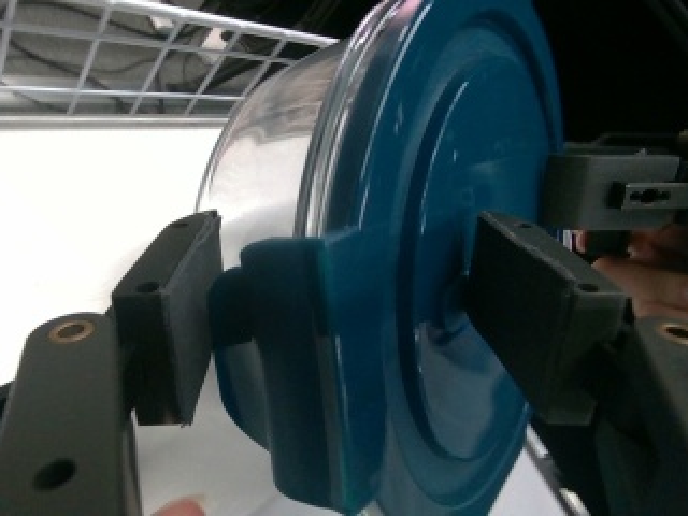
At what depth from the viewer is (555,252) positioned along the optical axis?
89 mm

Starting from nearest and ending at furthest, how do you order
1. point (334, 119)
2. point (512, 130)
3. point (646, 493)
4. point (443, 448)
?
point (646, 493), point (334, 119), point (443, 448), point (512, 130)

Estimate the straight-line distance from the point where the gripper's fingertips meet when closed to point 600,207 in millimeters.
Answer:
97

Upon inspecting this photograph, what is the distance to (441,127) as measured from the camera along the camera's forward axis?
97mm

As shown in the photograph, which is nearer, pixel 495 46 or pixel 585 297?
pixel 585 297

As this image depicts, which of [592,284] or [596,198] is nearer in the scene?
[592,284]

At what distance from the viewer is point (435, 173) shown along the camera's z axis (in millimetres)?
98

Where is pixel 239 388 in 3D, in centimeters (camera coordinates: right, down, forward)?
(-2.4, 3.0, 10.5)

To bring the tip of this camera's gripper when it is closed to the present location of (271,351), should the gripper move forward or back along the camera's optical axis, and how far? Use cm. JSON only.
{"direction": "back", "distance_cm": 2.5}

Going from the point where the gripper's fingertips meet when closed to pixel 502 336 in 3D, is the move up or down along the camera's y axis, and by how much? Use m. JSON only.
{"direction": "down", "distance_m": 0.021}

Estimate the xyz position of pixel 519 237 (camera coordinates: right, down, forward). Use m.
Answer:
(0.035, -0.004, 0.095)

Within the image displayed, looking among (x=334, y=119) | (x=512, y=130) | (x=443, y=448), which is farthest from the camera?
(x=512, y=130)

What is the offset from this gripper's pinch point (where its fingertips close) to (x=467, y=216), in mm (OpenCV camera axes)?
(31, -5, 6)

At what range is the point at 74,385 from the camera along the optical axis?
57mm

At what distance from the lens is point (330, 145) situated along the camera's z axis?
0.282 feet

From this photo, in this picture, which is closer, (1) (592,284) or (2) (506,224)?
(1) (592,284)

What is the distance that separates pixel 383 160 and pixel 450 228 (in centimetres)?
2.9

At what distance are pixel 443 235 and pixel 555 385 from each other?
37mm

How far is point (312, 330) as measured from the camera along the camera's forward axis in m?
0.077

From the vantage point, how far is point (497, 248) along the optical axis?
0.100 metres

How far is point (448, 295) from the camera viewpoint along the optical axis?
10.9 cm

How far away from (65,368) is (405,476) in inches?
2.84

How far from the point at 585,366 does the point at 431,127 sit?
5.3 cm

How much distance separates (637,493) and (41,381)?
8.1 centimetres

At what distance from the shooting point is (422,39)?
0.299ft

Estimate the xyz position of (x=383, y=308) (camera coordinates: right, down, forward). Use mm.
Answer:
(7, 9, 88)

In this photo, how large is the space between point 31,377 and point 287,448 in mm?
46
